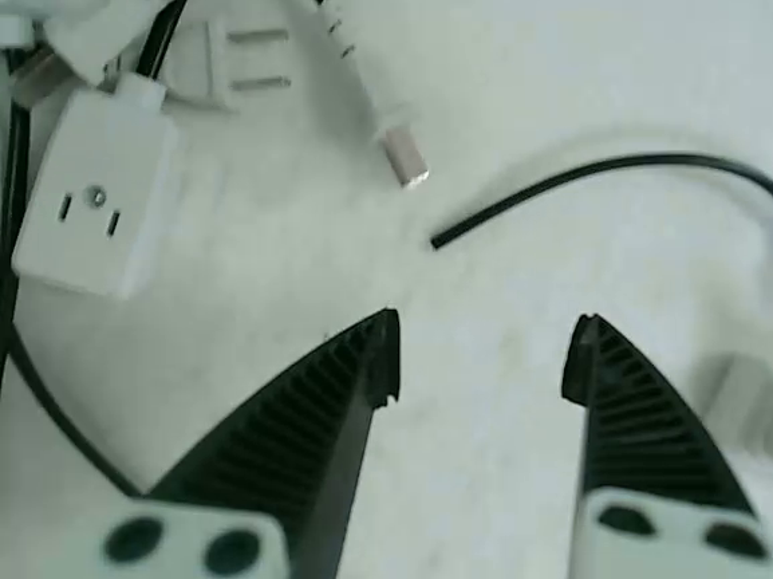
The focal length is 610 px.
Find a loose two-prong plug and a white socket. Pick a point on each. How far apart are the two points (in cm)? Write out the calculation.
Loose two-prong plug: pixel (200, 66), depth: about 17.5 cm
White socket: pixel (86, 209), depth: about 15.9 cm
Difference across the image: about 4.8 cm
Depth difference = 17.5 - 15.9 = 1.6 cm
Distance = sqrt(difference across the image^2 + depth difference^2) = sqrt(4.8^2 + 1.6^2) = 5.1 cm
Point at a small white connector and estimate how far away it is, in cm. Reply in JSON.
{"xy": [393, 149], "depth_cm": 17.8}
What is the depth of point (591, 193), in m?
0.190
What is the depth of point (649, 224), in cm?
19.3
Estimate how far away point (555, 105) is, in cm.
18.6
